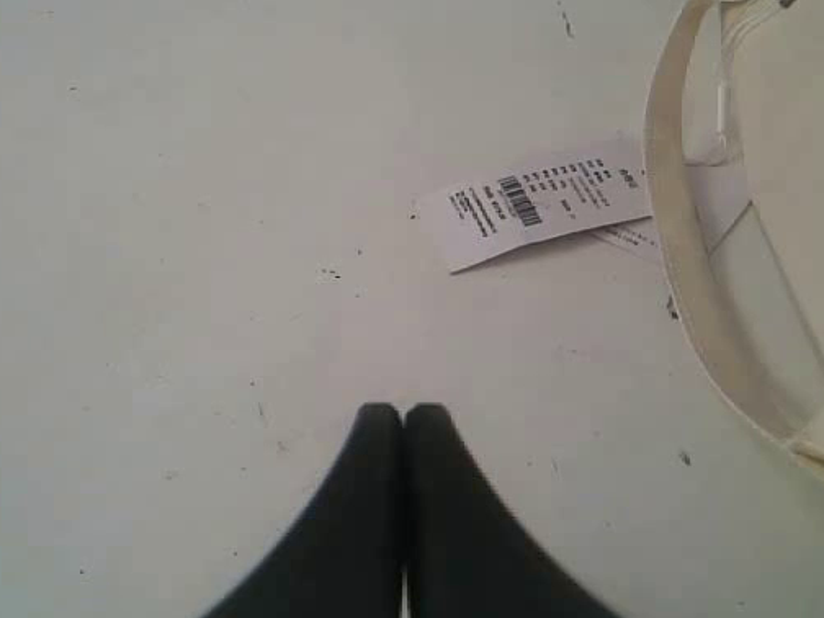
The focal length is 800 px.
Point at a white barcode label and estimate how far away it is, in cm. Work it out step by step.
Pixel: (535, 201)
Edge pixels: (434, 233), (643, 173)
Size in the image = sqrt((643 - 434)**2 + (233 - 173)**2) = 217 px
Actual size ~ 10.1 cm
Distance from the camera = focal length * actual size / size in the image = 800 * 10.1 / 217 = 37.2 cm
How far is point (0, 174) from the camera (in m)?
0.39
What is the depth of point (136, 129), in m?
0.41
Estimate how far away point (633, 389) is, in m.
0.28
